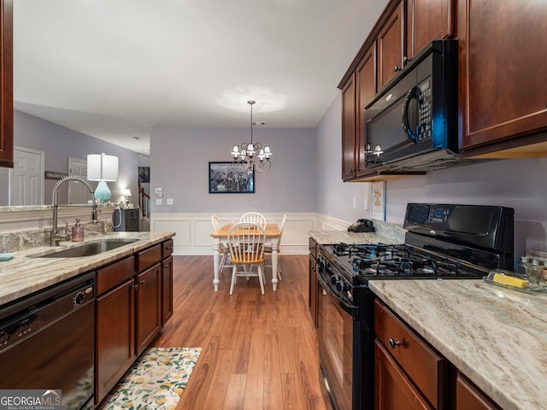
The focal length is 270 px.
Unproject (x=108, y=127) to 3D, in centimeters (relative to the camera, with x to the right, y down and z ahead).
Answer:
(-350, -165, 574)

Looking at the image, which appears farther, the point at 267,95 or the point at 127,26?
the point at 267,95

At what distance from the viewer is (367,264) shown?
1211mm

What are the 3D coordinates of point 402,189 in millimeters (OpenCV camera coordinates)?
(979, -120, 2041)

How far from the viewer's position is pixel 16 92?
3.84 m

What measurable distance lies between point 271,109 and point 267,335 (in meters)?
3.38

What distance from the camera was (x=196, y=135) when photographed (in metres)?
5.54

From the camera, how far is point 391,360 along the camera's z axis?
87cm

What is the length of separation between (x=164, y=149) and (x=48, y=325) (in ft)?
16.2

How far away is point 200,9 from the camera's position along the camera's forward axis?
6.84ft

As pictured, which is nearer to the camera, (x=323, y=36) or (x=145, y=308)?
(x=145, y=308)

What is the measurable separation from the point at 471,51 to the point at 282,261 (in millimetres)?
4365

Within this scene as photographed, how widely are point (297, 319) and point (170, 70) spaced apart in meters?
3.02

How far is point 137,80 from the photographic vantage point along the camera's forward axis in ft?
11.0

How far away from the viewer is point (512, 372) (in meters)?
0.50

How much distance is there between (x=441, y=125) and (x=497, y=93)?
0.20 m

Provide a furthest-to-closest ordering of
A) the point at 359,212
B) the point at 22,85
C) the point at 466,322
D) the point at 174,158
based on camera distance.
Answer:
the point at 174,158, the point at 22,85, the point at 359,212, the point at 466,322

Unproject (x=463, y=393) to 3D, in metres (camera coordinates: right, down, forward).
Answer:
(0.40, 0.40, 0.57)

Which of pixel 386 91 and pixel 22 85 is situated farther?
pixel 22 85

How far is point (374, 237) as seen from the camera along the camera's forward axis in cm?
217

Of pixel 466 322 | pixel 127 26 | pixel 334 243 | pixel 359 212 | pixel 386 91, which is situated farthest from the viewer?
pixel 359 212

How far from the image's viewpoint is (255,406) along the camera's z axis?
1.55m

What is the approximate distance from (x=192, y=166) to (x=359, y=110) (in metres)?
4.17
